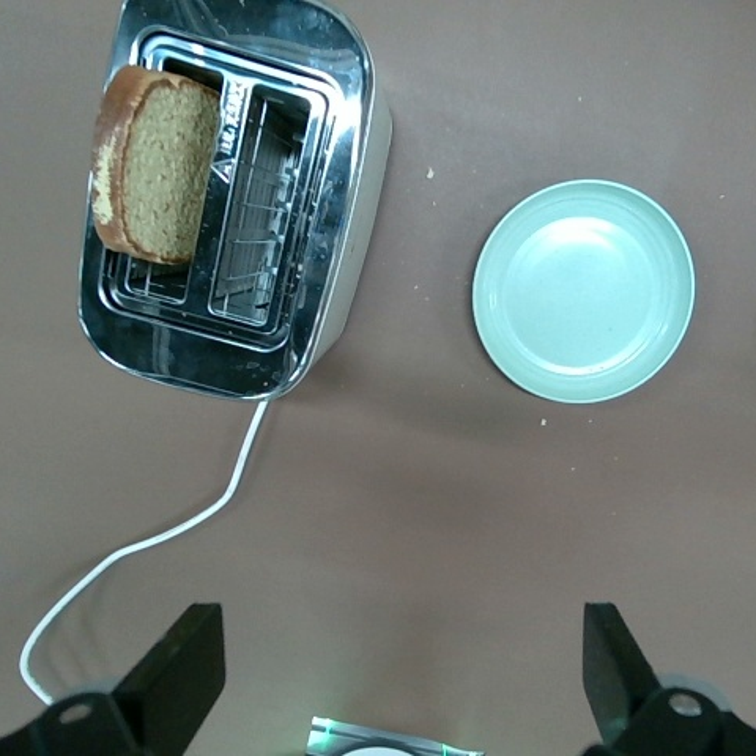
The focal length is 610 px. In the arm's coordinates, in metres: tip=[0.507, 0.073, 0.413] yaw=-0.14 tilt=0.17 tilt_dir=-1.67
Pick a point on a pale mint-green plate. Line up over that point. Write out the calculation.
Pale mint-green plate: at (585, 276)
Where the gripper would land: (429, 333)
Gap right in the picture ≈ 0.144 m
Gap up in the picture ≈ 0.051 m
Picture right, in the arm's axes = (cos(yaw), sin(yaw)) = (cos(-0.14), sin(-0.14)) = (0.990, -0.140)
Picture up, in the arm's axes = (-sin(yaw), cos(yaw)) = (0.140, 0.990)
Move = gap right × picture right + gap up × picture up = 0.144 × (0.990, -0.140) + 0.051 × (0.140, 0.990) = (0.150, 0.030) m
Target = tip + move = (0.507, 0.073) + (0.150, 0.030) = (0.657, 0.103) m
Distance to move = √(0.150² + 0.030²) = 0.153 m
Lined up before moving (within 0.02 m)? 0.153 ≥ 0.02, so no
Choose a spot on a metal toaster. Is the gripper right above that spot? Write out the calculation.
Metal toaster: at (235, 323)
Where the gripper would land: (429, 333)
Gap right in the picture ≈ -0.119 m
Gap up in the picture ≈ 0.043 m
Picture right, in the arm's axes = (cos(yaw), sin(yaw)) = (cos(-0.14), sin(-0.14)) = (0.990, -0.140)
Picture up, in the arm's axes = (-sin(yaw), cos(yaw)) = (0.140, 0.990)
Move = gap right × picture right + gap up × picture up = -0.119 × (0.990, -0.140) + 0.043 × (0.140, 0.990) = (-0.112, 0.059) m
Target = tip + move = (0.507, 0.073) + (-0.112, 0.059) = (0.395, 0.132) m
Distance to move = √((-0.112)² + 0.059²) = 0.127 m
Lined up (within 0.02 m)? 0.127 ≥ 0.02, so no
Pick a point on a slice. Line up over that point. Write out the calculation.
Slice: at (158, 122)
Where the gripper would land: (429, 333)
Gap right in the picture ≈ -0.141 m
Gap up in the picture ≈ 0.159 m
Picture right, in the arm's axes = (cos(yaw), sin(yaw)) = (cos(-0.14), sin(-0.14)) = (0.990, -0.140)
Picture up, in the arm's axes = (-sin(yaw), cos(yaw)) = (0.140, 0.990)
Move = gap right × picture right + gap up × picture up = -0.141 × (0.990, -0.140) + 0.159 × (0.140, 0.990) = (-0.117, 0.177) m
Target = tip + move = (0.507, 0.073) + (-0.117, 0.177) = (0.390, 0.250) m
Distance to move = √((-0.117)² + 0.177²) = 0.212 m
Lined up before moving (within 0.02 m)? 0.212 ≥ 0.02, so no
